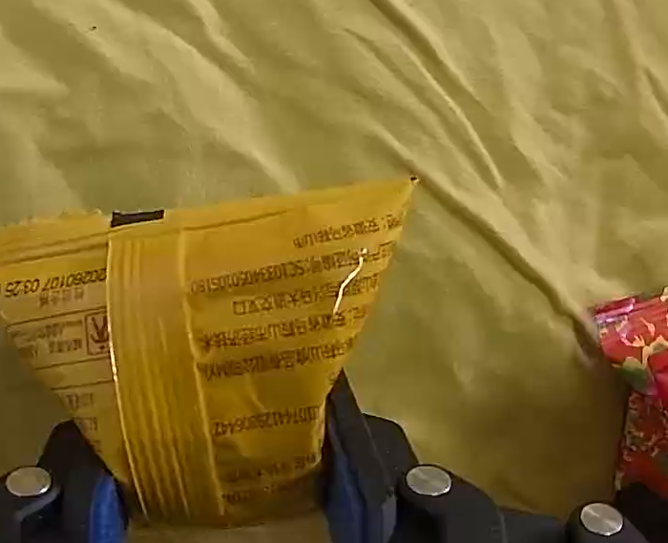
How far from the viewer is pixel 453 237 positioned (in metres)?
0.13

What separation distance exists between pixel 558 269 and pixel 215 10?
101 millimetres

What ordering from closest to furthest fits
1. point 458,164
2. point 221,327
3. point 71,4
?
point 221,327, point 71,4, point 458,164

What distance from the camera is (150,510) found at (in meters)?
0.09

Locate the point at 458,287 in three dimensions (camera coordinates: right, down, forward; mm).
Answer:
(28, 4, 131)

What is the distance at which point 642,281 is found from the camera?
0.474 feet

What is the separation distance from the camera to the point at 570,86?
0.460ft

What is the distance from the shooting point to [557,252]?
13.8cm

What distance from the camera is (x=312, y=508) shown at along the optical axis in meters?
0.09

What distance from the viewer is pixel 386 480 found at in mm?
83

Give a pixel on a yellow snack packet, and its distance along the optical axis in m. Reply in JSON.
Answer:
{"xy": [200, 333], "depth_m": 0.078}

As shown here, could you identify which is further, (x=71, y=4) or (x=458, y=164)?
(x=458, y=164)

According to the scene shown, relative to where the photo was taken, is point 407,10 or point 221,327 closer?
point 221,327

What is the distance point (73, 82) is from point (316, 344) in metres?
0.08

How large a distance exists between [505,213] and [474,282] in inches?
0.71

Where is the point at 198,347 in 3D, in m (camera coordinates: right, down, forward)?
(-0.018, 0.011, 0.078)

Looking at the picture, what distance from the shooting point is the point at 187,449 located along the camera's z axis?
8.2cm

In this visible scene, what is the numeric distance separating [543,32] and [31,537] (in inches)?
6.08
